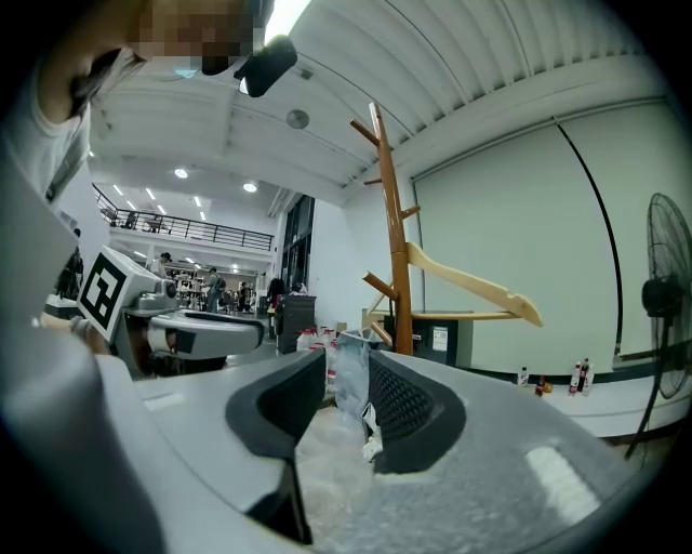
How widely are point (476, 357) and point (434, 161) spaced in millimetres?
1949

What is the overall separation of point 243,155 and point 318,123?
98.2 centimetres

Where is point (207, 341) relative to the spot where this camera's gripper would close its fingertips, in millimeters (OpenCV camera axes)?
(-109, 5, 0)

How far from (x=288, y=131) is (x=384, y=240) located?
163.6 cm

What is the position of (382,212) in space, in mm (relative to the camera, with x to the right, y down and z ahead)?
(434, -720, 1890)

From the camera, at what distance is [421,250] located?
281 millimetres

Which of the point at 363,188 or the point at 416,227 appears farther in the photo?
the point at 363,188

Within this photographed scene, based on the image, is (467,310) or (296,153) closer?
(467,310)

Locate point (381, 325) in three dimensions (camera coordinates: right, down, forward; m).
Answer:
(0.348, 0.529, 1.574)

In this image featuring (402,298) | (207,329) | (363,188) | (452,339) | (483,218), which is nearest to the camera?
(207,329)

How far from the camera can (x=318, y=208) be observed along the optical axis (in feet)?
10.782

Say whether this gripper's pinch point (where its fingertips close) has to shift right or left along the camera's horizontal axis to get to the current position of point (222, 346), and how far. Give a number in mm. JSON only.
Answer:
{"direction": "left", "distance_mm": 101}

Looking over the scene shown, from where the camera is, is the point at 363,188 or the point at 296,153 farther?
the point at 363,188

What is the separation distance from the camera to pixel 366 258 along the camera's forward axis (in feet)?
6.652

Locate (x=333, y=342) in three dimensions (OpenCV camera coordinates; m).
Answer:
(-0.133, 0.737, 1.636)

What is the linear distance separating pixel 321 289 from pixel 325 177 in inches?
70.32

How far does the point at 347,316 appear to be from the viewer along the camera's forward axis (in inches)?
85.73

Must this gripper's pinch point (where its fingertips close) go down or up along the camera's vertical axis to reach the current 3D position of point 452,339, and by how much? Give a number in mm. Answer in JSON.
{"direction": "down", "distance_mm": 219}

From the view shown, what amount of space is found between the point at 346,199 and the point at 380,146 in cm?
225.2

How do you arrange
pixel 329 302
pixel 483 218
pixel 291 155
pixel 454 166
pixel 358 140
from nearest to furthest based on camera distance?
pixel 483 218 < pixel 454 166 < pixel 358 140 < pixel 291 155 < pixel 329 302

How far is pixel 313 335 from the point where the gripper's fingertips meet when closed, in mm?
1883

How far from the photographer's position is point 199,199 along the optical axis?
14.217 ft

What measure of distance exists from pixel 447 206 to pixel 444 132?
74.1 centimetres

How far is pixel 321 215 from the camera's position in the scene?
3123 millimetres

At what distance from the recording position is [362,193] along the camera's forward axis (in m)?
2.194

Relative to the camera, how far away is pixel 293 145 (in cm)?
160.2

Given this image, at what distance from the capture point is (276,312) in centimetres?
235.9
